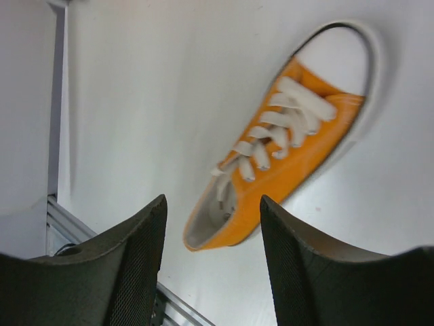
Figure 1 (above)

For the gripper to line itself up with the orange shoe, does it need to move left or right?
right
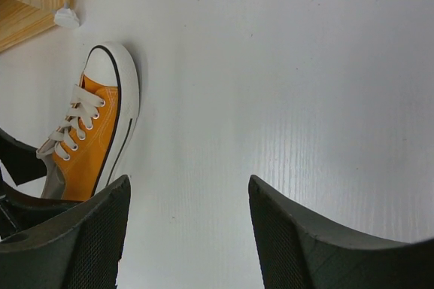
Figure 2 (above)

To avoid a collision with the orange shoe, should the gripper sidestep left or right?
right
